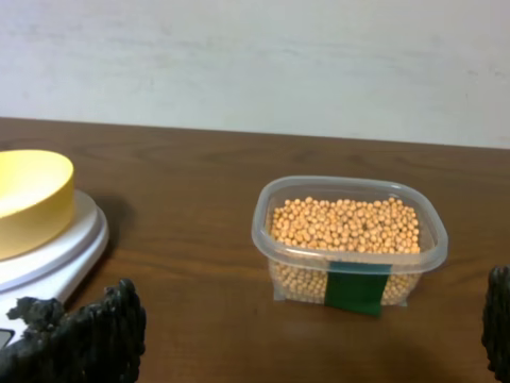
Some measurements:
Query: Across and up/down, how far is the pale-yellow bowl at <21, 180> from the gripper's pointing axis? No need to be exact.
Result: Shift 27 cm left and 6 cm down.
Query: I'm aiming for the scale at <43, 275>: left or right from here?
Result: Left, no doubt.
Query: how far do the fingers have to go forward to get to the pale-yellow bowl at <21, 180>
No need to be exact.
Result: Around 23 cm forward.
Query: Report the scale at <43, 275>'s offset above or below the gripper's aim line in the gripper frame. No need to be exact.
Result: It's 11 cm down.
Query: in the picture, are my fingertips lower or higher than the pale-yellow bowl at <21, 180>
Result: In the picture, the fingertips appear lower than the pale-yellow bowl at <21, 180>.
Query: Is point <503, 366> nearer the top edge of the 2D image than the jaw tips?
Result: No.
